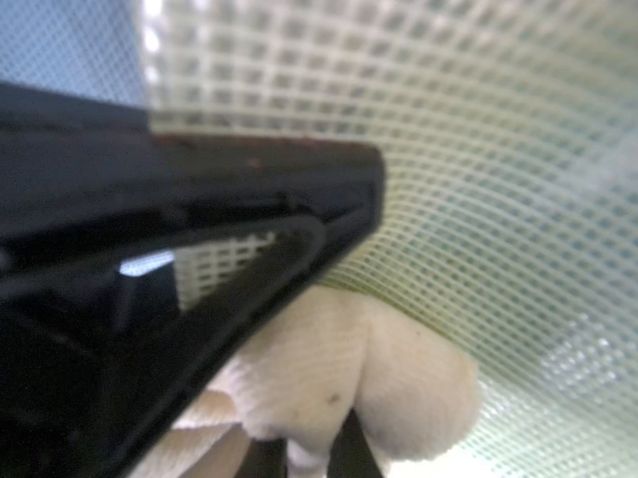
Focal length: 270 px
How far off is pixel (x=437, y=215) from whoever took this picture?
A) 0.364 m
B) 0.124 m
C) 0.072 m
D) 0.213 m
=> C) 0.072 m
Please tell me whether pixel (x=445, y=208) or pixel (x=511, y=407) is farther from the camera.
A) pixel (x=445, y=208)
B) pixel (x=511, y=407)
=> B) pixel (x=511, y=407)
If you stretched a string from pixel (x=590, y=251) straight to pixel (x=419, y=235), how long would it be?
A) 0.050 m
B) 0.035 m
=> B) 0.035 m
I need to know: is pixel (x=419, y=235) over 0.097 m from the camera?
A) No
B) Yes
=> A) No
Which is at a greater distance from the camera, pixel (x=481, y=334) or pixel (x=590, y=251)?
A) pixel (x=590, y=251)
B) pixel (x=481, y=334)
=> B) pixel (x=481, y=334)
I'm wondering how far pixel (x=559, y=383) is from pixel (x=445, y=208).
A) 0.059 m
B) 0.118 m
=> A) 0.059 m
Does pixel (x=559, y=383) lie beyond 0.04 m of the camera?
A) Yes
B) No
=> A) Yes
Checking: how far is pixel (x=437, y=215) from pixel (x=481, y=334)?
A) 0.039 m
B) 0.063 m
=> A) 0.039 m
